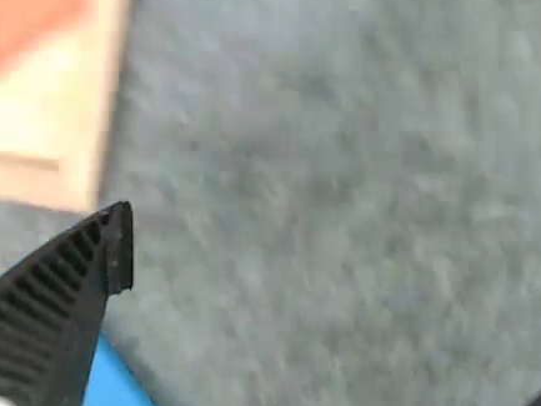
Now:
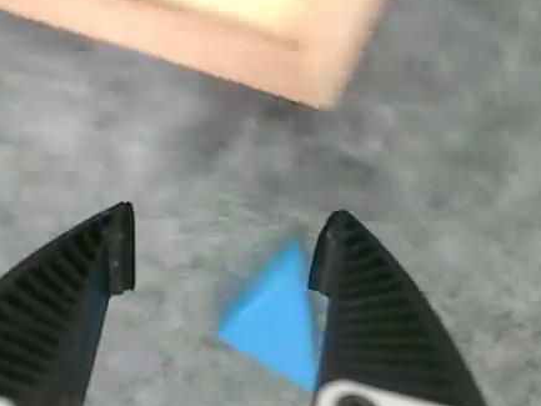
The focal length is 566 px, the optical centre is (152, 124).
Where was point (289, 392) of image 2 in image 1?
out of view
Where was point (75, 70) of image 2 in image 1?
out of view
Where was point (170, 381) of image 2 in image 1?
out of view
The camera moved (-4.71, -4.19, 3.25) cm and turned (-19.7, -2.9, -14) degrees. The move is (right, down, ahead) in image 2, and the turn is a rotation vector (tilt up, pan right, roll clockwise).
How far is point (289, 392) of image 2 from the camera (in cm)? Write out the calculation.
Same point in image 1: out of view, so can't triangulate
Depth ≈ 17.9 cm
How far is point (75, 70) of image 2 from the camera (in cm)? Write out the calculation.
Same point in image 1: out of view, so can't triangulate
Depth ≈ 14.3 cm
